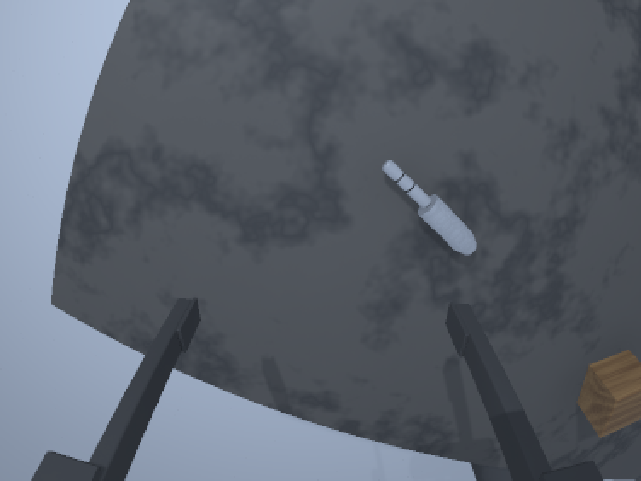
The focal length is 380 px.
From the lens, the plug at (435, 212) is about 176 mm away.
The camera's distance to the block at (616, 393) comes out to 200 mm.
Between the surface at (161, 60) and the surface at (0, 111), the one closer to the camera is the surface at (161, 60).
